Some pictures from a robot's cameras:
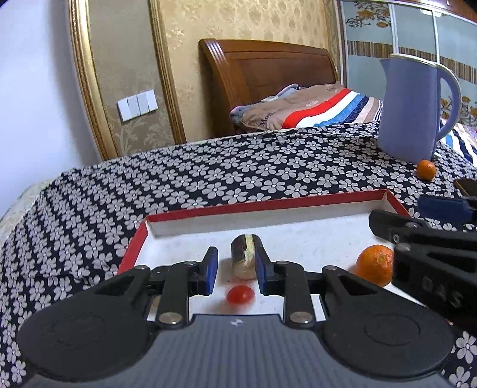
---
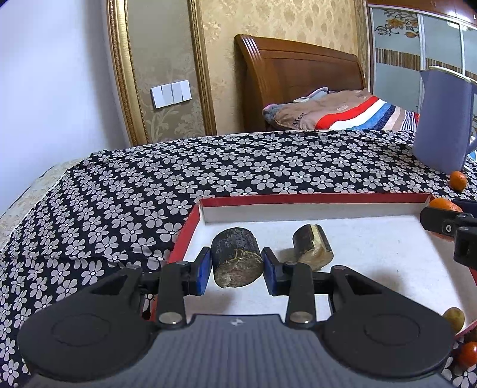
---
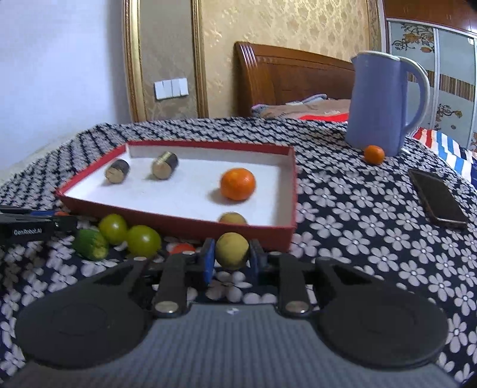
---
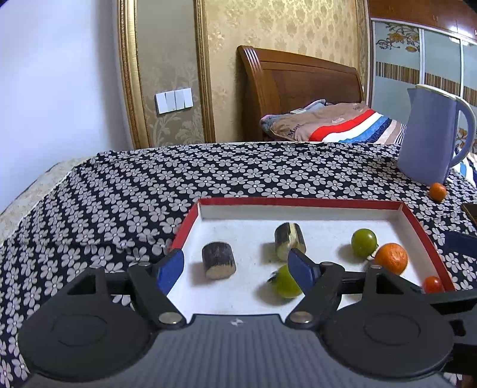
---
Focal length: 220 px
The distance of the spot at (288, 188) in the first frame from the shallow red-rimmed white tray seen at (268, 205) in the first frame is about 0.098 m.
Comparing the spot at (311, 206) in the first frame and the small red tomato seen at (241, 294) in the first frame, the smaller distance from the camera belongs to the small red tomato seen at (241, 294) in the first frame.
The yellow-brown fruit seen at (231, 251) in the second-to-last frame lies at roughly 0.126 m from the camera.
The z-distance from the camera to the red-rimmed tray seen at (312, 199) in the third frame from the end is 0.248 m.
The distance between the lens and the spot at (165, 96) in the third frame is 1.034 m.
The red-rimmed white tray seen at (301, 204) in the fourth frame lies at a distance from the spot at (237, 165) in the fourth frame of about 0.216 m.
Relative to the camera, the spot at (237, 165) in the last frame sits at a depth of 0.479 m.
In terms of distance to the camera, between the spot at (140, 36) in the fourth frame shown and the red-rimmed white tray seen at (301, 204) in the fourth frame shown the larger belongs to the spot at (140, 36) in the fourth frame shown.
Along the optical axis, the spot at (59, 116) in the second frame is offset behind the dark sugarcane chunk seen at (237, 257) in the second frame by 0.487 m.
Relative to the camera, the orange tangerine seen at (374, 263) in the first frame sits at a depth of 0.170 m.
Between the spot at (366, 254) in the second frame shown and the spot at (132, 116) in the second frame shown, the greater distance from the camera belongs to the spot at (132, 116) in the second frame shown.
